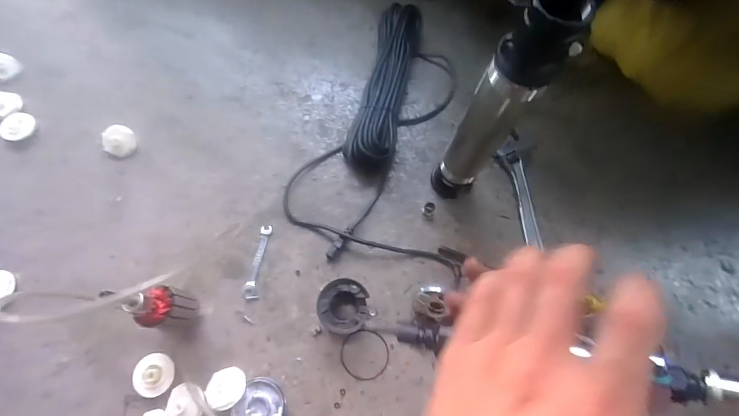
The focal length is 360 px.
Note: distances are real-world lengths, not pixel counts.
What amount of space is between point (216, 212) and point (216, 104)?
22.7 cm

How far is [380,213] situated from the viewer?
0.64 meters

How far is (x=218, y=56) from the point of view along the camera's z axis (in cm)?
74.4

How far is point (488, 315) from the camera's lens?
0.18 meters

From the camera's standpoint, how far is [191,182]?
648 mm

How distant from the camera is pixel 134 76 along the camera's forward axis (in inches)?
28.18

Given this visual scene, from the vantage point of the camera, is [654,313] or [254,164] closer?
[654,313]

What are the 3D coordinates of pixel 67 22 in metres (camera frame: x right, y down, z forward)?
(-0.661, -0.406, 0.773)

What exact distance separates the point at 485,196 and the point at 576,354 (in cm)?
52.8

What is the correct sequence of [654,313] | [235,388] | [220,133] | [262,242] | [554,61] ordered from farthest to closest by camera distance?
[220,133]
[262,242]
[235,388]
[554,61]
[654,313]

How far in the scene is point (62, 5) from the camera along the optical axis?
0.79 metres

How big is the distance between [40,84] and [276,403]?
76.7 cm

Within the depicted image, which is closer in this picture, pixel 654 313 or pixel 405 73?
pixel 654 313

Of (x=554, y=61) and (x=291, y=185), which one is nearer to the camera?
(x=554, y=61)

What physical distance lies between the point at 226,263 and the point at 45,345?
280mm

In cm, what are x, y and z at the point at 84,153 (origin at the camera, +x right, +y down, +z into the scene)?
(-52.6, -10.0, 65.5)

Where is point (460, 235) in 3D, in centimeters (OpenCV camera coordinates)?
(15.7, 4.7, 63.1)

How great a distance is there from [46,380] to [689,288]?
103.4 centimetres

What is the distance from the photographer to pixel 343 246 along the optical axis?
61.3 cm

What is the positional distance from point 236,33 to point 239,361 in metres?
0.66

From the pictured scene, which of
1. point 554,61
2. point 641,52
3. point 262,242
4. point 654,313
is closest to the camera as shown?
point 654,313

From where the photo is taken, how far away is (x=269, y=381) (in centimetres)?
52.9

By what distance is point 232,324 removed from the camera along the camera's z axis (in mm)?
562
